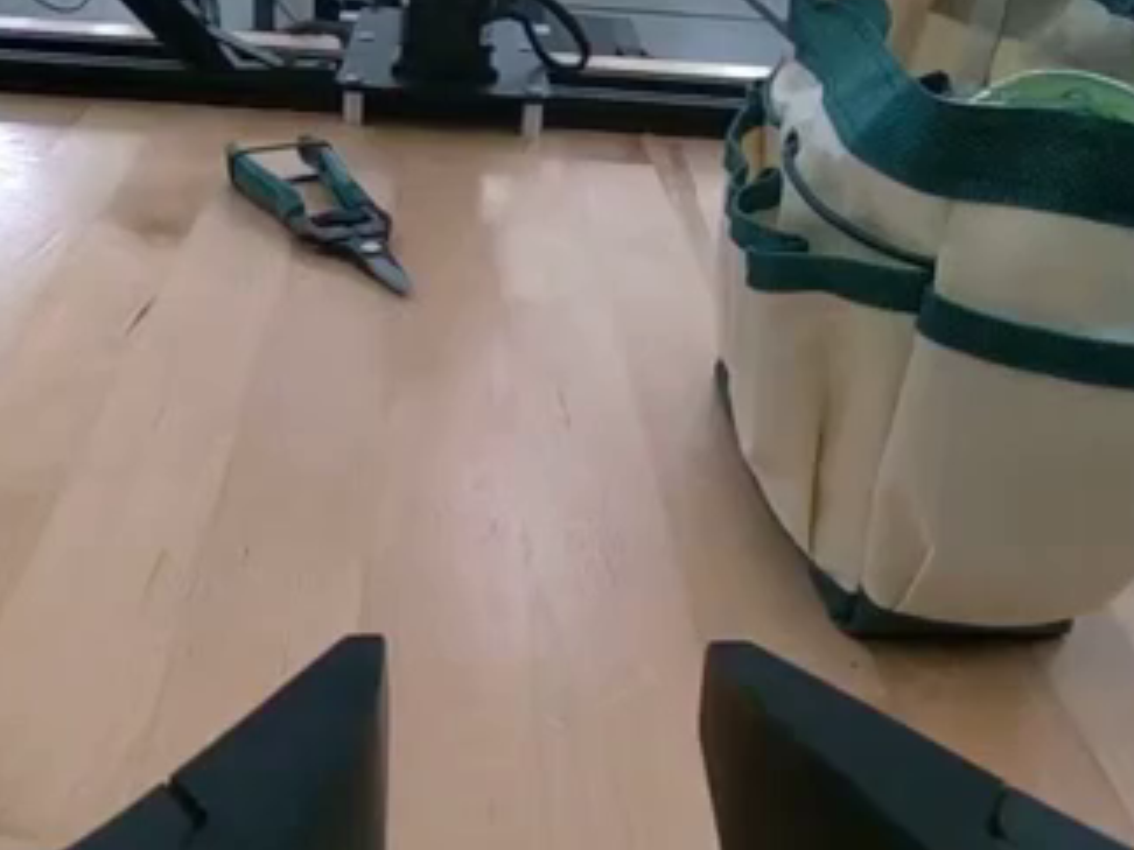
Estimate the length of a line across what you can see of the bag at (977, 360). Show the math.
True size ~ 18.9 cm
Opposite edges: (868, 630), (1118, 14)
Size in pixels = sqrt((1118 - 868)**2 + (630 - 14)**2) = 665 px
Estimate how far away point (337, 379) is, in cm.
42.1
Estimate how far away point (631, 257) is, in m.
0.533
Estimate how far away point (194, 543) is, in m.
0.334
